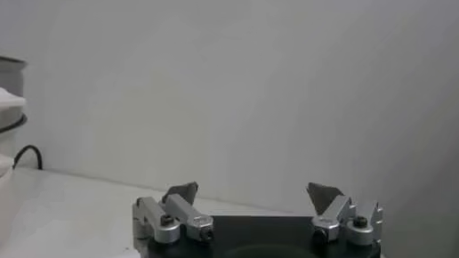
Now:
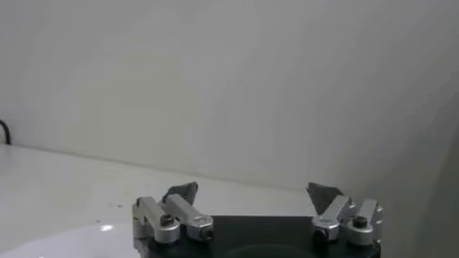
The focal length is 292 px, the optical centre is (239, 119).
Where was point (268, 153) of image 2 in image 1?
[289, 179]
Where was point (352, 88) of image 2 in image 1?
[373, 114]
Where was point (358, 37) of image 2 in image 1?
[377, 65]
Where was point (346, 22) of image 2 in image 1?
[365, 50]
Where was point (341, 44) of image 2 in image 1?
[361, 71]
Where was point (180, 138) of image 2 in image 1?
[202, 164]
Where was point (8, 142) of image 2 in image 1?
[40, 167]
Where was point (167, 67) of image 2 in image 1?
[191, 95]
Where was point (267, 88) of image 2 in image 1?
[288, 115]
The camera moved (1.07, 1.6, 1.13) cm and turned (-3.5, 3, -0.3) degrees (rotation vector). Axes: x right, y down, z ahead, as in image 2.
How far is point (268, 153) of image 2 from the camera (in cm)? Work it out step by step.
Match in image 1: (289, 179)
Lens distortion: small
Without the rotation = (289, 179) rotated by (3.5, -3, 0.3) degrees = (273, 160)
Shift in y = 160 - 153 = 7 px, too small to triangulate
Depth: about 55.1 cm
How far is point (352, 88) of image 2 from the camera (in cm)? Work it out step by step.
Match in image 1: (373, 114)
Lens distortion: small
Without the rotation = (373, 114) rotated by (3.5, -3, 0.3) degrees = (355, 97)
Shift in y = 97 - 88 = 9 px, too small to triangulate
Depth: about 51.7 cm
